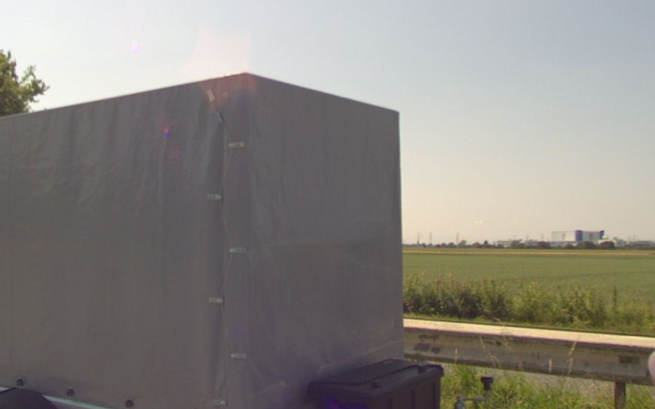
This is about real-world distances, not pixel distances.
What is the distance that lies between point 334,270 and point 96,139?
1.20 meters

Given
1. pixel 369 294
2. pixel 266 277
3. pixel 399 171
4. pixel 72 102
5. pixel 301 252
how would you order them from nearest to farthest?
pixel 266 277
pixel 301 252
pixel 72 102
pixel 369 294
pixel 399 171

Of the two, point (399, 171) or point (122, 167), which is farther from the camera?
point (399, 171)

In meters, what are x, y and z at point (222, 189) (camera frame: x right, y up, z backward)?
(-0.40, 0.06, -2.91)

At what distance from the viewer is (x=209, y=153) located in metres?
2.93

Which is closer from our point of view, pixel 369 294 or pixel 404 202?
pixel 369 294

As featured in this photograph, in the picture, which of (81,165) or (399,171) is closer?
(81,165)

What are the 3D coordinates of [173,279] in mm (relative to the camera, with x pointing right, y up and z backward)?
(-618, -293, -2983)

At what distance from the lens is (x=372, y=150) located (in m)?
3.75

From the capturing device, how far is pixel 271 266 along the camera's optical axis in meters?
2.94

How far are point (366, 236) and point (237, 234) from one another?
95 centimetres

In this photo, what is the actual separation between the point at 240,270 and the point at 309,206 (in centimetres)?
49

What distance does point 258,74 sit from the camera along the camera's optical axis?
2920 millimetres

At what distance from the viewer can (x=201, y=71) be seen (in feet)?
9.85

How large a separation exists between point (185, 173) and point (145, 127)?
297 mm

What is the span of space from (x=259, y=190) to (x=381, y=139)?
43.3 inches

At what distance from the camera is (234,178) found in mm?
2881

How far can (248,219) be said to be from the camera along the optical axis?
2835 millimetres

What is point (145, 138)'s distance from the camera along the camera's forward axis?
3.12 m

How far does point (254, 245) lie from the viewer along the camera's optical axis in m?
2.85

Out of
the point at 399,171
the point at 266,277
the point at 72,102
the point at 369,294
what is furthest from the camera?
the point at 399,171

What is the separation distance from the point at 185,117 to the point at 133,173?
1.19 feet

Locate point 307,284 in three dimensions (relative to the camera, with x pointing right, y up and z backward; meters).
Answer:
(-0.09, -0.32, -3.15)
